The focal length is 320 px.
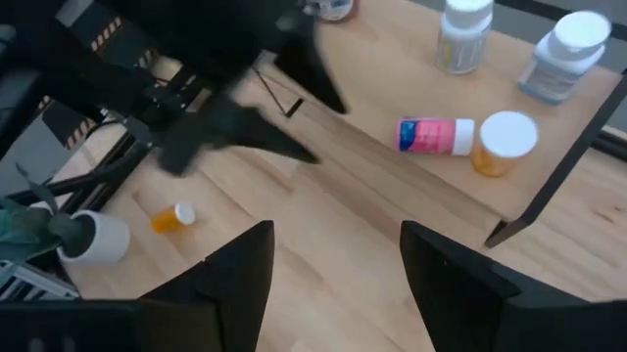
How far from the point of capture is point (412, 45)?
0.41 m

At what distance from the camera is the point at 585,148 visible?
288mm

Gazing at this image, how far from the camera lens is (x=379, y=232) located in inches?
19.45

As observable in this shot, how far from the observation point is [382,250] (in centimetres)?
48.3

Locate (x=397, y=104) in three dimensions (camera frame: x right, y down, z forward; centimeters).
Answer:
(10.8, -9.2, 39.4)

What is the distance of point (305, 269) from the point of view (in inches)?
19.98

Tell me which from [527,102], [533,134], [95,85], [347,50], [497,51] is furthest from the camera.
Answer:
[95,85]

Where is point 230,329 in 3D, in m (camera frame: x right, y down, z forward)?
(-0.016, 0.031, 0.065)

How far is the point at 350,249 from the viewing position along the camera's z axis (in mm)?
497

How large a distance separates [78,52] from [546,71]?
23.73 inches

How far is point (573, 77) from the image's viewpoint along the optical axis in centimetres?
29.8

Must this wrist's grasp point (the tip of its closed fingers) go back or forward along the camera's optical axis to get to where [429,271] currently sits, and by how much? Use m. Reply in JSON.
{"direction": "back", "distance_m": 0.024}

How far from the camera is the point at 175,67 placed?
0.75 metres

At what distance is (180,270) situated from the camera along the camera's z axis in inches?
22.44

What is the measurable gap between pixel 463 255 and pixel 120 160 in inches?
28.89

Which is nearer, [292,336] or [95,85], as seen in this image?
[292,336]

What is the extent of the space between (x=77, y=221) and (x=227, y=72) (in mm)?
543

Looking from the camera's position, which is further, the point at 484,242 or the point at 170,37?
the point at 484,242

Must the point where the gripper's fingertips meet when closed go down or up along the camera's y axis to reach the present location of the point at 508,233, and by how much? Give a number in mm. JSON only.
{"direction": "down", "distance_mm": 43}

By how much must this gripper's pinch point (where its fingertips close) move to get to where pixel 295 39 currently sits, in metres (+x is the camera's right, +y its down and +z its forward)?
(-0.021, -0.115, 0.112)

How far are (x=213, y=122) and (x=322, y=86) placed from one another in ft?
0.32

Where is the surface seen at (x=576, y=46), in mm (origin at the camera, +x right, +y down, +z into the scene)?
(231, -114, 273)

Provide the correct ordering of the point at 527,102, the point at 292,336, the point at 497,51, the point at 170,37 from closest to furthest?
1. the point at 170,37
2. the point at 527,102
3. the point at 497,51
4. the point at 292,336

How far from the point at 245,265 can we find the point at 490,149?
10.90 inches

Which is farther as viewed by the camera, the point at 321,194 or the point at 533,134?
the point at 321,194

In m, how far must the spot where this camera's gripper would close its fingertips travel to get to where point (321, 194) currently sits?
0.43

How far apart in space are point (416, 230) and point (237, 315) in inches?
2.21
